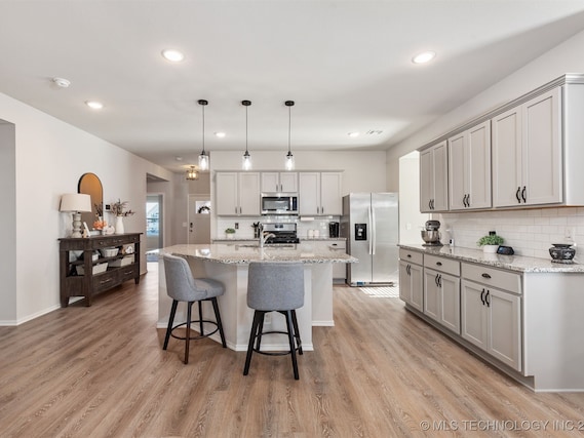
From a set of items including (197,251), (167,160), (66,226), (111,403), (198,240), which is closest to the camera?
(111,403)

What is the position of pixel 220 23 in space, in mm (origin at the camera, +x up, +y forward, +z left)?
(1373, 2239, 506)

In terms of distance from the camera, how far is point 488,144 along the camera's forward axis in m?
3.10

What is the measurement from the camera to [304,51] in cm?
265

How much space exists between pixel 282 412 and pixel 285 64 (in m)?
2.73

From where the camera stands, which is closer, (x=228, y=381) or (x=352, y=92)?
(x=228, y=381)

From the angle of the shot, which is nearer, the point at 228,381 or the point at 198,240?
the point at 228,381

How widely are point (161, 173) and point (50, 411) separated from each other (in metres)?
6.82

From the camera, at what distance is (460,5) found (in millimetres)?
2124

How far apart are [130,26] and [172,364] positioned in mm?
2646

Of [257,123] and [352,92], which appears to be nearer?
[352,92]

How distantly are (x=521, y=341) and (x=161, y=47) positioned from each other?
3.49 m

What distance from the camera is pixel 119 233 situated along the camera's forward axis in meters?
5.29

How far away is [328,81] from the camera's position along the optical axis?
3.23 m

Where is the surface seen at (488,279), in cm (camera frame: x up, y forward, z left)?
(-49, 269, -159)

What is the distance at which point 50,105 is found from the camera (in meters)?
3.73

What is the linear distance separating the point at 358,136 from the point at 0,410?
208 inches

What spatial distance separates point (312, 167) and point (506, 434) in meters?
5.22

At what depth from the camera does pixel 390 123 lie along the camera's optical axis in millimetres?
4750

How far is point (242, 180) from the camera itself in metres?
6.22

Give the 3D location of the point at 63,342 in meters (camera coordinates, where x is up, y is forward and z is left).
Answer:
(-1.23, 3.14, 2.29)

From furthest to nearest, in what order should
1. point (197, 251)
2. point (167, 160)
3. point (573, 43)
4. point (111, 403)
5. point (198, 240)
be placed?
point (198, 240) → point (167, 160) → point (197, 251) → point (573, 43) → point (111, 403)

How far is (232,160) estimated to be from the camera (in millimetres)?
6331
